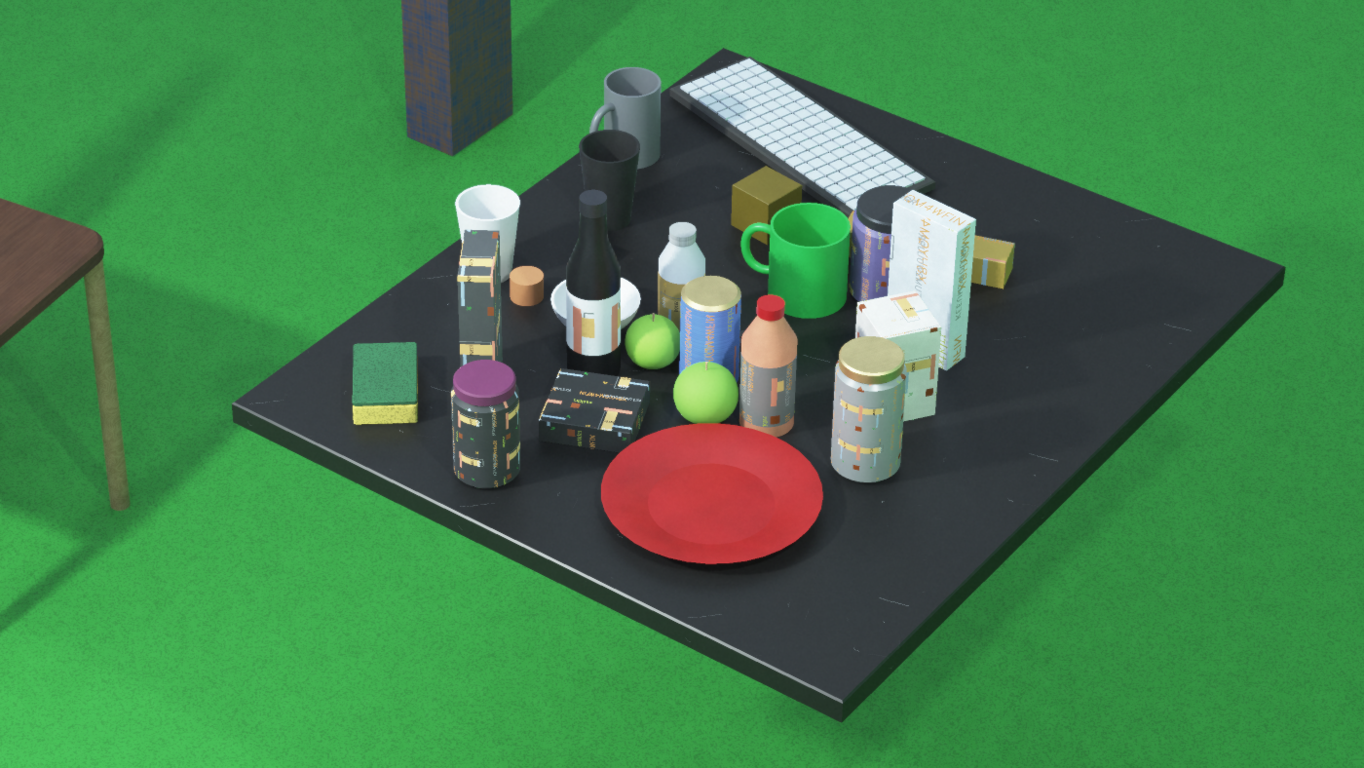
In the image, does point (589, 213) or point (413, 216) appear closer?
point (589, 213)

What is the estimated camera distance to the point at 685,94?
4159 mm

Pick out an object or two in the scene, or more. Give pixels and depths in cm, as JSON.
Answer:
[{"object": "bottle", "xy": [593, 293], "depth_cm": 362.7}, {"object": "plate", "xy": [711, 493], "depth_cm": 354.6}]

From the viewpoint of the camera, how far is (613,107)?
399.9 cm

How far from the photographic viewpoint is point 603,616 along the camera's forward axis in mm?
4581

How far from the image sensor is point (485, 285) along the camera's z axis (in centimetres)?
356.5

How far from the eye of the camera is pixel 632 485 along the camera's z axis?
3544mm

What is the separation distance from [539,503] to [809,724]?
0.991 meters

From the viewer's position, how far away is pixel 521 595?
4.613 meters

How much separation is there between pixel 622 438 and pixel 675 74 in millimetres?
2192

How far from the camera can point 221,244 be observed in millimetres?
5280

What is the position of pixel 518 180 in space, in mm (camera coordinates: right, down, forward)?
(-267, -332, 5436)

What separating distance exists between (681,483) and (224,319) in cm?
172.6

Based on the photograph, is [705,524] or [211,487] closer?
[705,524]

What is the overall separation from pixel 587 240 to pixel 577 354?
14.8 cm

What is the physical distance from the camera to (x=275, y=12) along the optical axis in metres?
5.849

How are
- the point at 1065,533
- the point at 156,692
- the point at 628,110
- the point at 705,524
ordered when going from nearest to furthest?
the point at 705,524, the point at 628,110, the point at 156,692, the point at 1065,533

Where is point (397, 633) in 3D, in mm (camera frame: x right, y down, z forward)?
(-389, 341, 4548)
